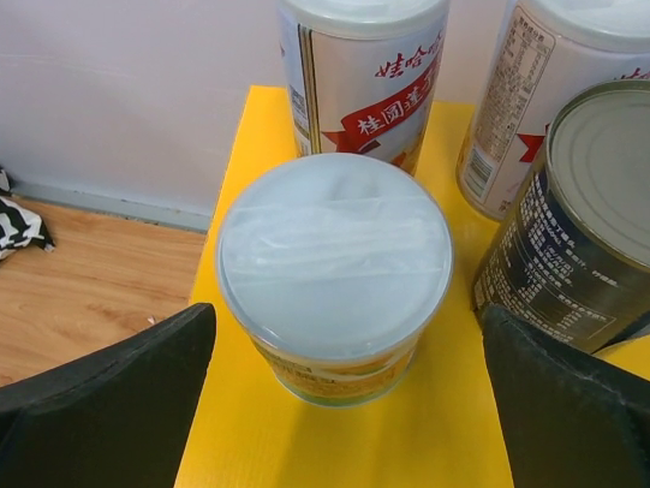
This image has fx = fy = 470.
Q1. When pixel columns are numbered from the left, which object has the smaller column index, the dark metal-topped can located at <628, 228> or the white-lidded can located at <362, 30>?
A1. the white-lidded can

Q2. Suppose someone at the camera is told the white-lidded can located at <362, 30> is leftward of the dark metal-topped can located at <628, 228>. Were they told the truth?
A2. yes

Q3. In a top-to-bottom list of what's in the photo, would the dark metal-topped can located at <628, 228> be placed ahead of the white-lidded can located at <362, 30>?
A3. no

